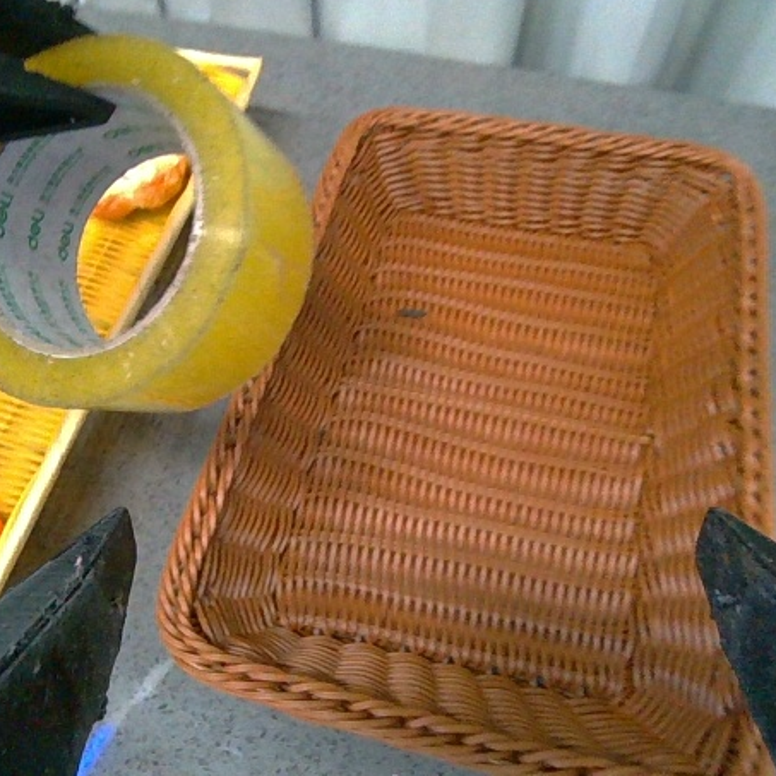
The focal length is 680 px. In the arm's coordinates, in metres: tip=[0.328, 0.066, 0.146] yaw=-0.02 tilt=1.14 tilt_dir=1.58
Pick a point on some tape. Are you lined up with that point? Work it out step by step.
Tape: pixel (12, 202)
Spot straight below the gripper: (396, 719)
Error right in the image ≈ -0.120 m
Error up in the image ≈ 0.130 m
Image right, in the arm's axes = (cos(yaw), sin(yaw)) = (cos(-0.02), sin(-0.02)) = (1.000, -0.020)
Image up, in the arm's axes = (-sin(yaw), cos(yaw)) = (0.020, 1.000)
Move = error right * image right + error up * image up = -0.120 * (1.000, -0.020) + 0.130 * (0.020, 1.000) = (-0.117, 0.132) m
Goal = tip + move = (0.328, 0.066) + (-0.117, 0.132) = (0.211, 0.198) m
Length of the move = sqrt((-0.117)^2 + 0.132^2) = 0.176 m
Lined up (within 0.02 m)? 0.176 >= 0.02, so no
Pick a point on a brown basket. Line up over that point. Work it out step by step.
Brown basket: pixel (432, 552)
Spot straight below the gripper: (396, 719)
Error right in the image ≈ 0.020 m
Error up in the image ≈ 0.081 m
Image right, in the arm's axes = (cos(yaw), sin(yaw)) = (cos(-0.02), sin(-0.02)) = (1.000, -0.020)
Image up, in the arm's axes = (-sin(yaw), cos(yaw)) = (0.020, 1.000)
Move = error right * image right + error up * image up = 0.020 * (1.000, -0.020) + 0.081 * (0.020, 1.000) = (0.022, 0.081) m
Goal = tip + move = (0.328, 0.066) + (0.022, 0.081) = (0.350, 0.147) m
Length of the move = sqrt(0.022^2 + 0.081^2) = 0.084 m
Lined up to begin with (within 0.02 m)? 0.084 >= 0.02, so no
